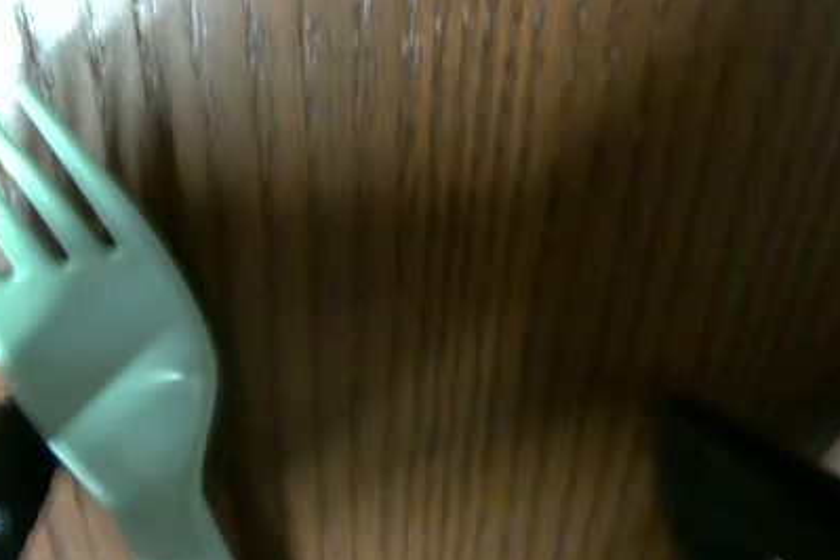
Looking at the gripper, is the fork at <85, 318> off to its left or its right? left
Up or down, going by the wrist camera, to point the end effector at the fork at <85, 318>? up
